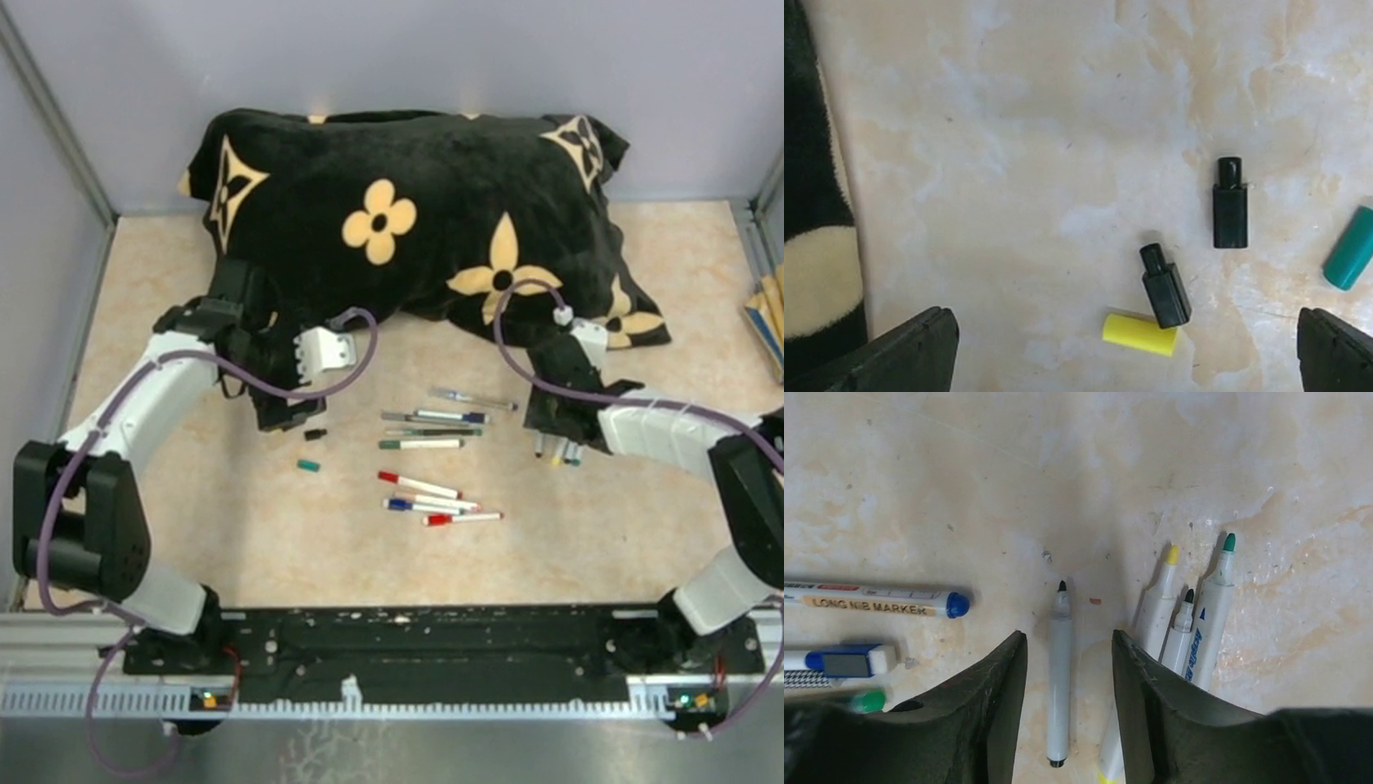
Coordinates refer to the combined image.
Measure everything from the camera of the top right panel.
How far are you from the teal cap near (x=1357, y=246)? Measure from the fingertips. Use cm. 11.1 centimeters
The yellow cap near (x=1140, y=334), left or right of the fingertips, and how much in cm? right by 0.6 centimeters
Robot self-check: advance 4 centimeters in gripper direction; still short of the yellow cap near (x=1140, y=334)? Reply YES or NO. YES
